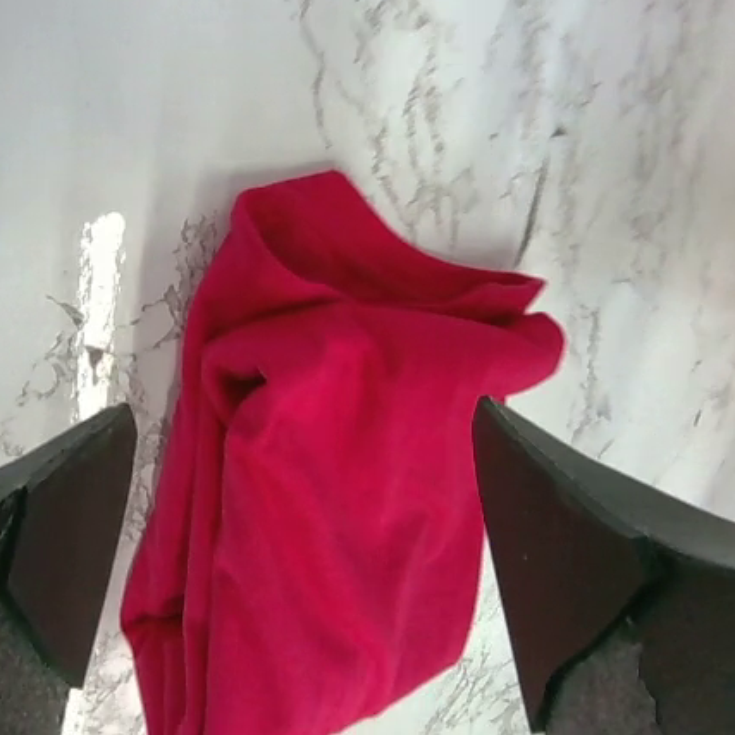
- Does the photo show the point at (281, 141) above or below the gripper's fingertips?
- above
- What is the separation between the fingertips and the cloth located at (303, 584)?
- roughly 94mm
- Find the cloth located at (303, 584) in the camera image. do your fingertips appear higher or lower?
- higher
